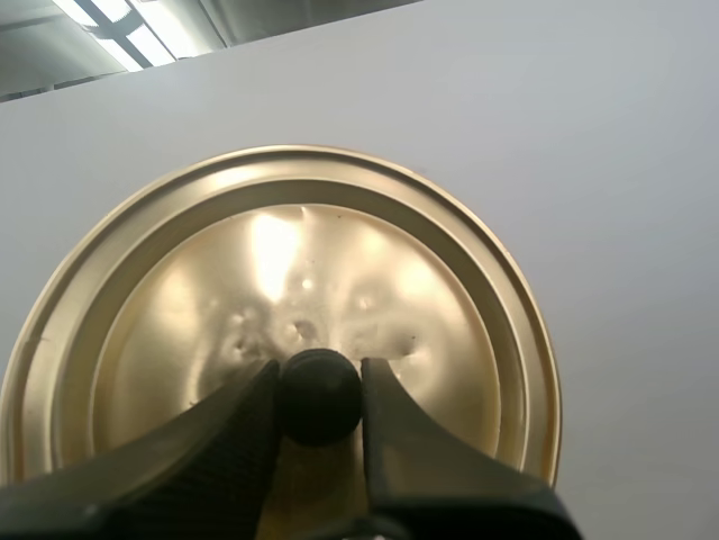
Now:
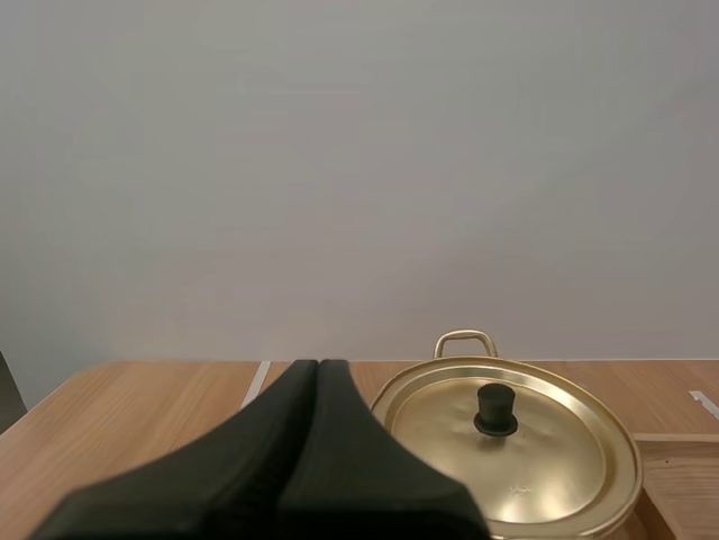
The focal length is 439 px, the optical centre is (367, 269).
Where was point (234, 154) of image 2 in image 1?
out of view
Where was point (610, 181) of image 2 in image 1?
out of view
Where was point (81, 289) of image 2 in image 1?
out of view
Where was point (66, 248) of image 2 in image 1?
out of view
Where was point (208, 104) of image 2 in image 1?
out of view
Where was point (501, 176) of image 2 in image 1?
out of view
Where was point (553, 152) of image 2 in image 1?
out of view
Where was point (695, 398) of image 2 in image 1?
out of view
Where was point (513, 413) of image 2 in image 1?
out of view
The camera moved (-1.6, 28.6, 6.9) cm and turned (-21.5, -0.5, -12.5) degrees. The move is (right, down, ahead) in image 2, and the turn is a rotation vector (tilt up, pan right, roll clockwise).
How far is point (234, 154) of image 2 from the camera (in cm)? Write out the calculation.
Match in image 1: out of view, so can't triangulate
Depth by eye: about 42.6 cm
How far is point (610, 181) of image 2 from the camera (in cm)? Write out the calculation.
Match in image 1: out of view, so can't triangulate
Depth by eye: about 41.8 cm
